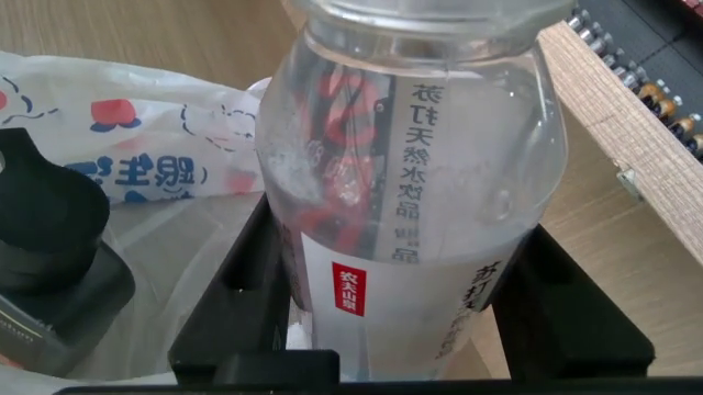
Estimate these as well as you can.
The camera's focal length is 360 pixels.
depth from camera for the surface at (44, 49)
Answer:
29.6 cm.
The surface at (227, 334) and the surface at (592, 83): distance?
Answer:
21.7 cm.
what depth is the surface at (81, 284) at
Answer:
14.1 cm.
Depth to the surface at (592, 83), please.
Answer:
19.2 cm.
